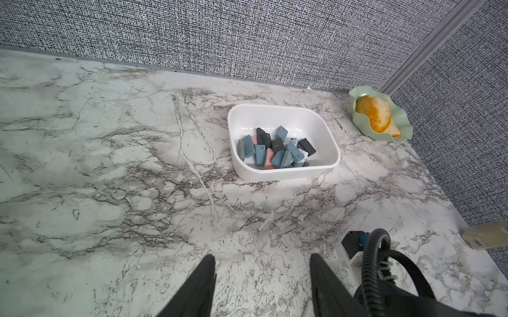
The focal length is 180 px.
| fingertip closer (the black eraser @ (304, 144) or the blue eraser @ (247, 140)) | the blue eraser |
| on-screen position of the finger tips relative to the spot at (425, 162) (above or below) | below |
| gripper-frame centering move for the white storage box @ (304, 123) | 12 cm to the right; 4 cm down |
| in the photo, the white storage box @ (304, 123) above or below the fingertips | above |
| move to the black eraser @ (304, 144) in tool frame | 11 cm to the right; 8 cm down; 35 cm forward |
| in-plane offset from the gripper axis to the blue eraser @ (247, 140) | 2 cm to the left; 5 cm down |
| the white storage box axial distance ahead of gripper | 39 cm |
